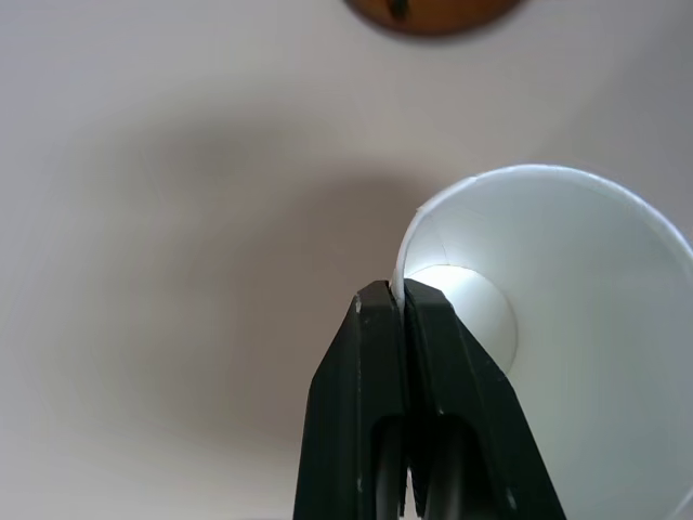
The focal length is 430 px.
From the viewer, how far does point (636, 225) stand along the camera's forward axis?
84 millimetres

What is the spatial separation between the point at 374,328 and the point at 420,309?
0.42 inches

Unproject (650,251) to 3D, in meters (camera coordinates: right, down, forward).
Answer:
(0.061, -0.002, 0.085)

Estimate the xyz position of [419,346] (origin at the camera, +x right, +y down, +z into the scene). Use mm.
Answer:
(12, 13, 68)

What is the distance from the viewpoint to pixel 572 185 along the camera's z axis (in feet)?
0.273

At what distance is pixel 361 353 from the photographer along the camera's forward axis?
0.065 metres

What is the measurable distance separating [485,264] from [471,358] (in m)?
0.080

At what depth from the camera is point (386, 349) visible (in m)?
0.066

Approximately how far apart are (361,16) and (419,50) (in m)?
0.033

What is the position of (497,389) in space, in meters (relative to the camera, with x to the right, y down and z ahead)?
(0.022, 0.019, 0.062)

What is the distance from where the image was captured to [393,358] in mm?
65

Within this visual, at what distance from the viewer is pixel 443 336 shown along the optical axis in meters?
0.070

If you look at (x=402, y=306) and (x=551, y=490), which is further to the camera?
(x=402, y=306)

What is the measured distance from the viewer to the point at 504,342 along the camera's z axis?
15.0cm

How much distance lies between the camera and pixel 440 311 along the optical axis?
0.075m

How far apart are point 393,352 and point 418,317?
0.010 m

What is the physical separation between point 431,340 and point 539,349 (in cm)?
8.7

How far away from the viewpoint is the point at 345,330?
72 mm

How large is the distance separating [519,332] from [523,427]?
0.314 ft
